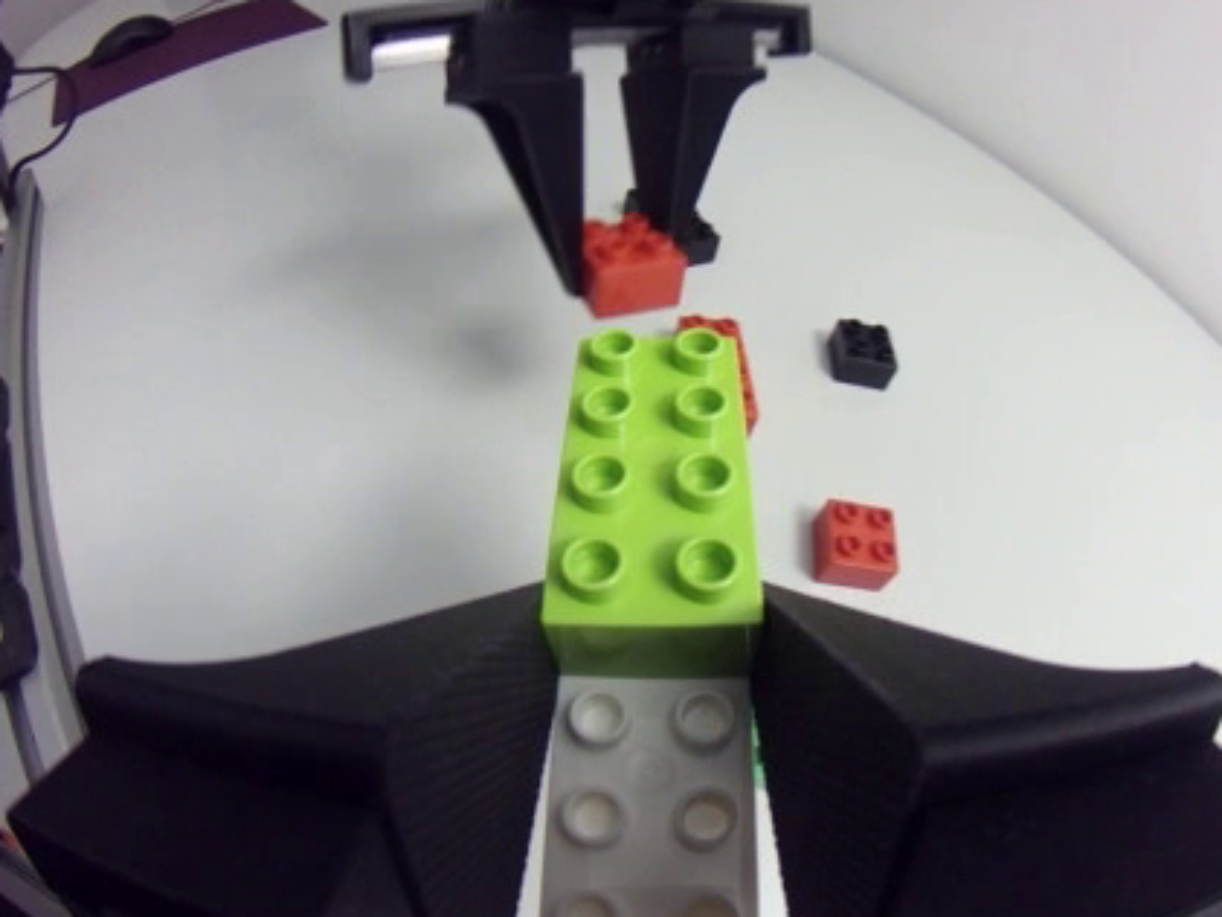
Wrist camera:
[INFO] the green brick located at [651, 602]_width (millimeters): 32
